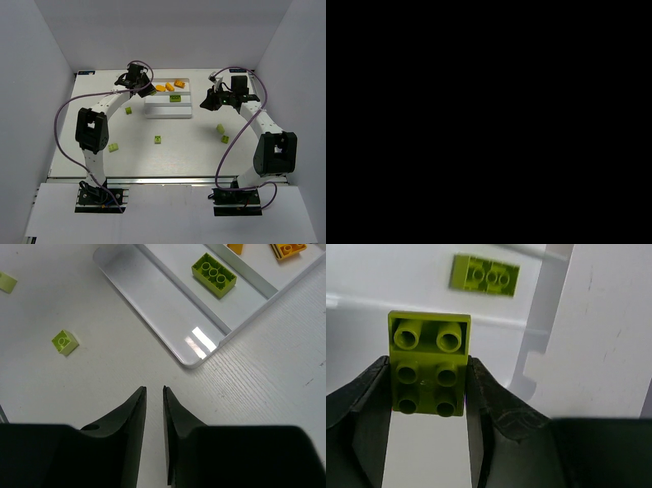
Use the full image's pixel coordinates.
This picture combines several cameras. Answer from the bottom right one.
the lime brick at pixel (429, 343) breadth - 3.1 cm
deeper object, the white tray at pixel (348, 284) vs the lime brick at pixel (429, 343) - The white tray
